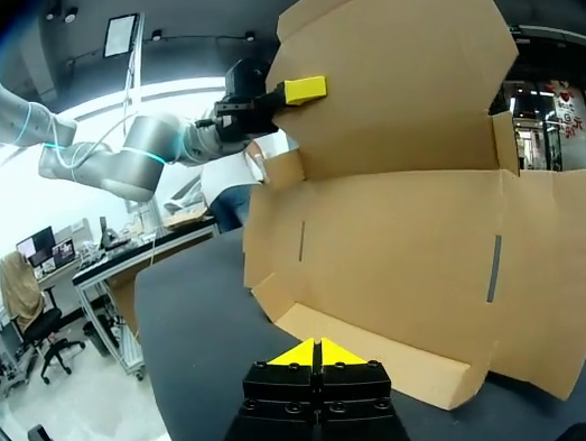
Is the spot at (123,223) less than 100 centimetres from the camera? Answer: No.
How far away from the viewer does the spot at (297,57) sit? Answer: 21.5 centimetres.
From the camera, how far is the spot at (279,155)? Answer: 24.9 centimetres.
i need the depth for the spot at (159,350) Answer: 21.1 centimetres.
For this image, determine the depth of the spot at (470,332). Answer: 11.4 centimetres.
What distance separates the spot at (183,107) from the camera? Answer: 287.1 centimetres.
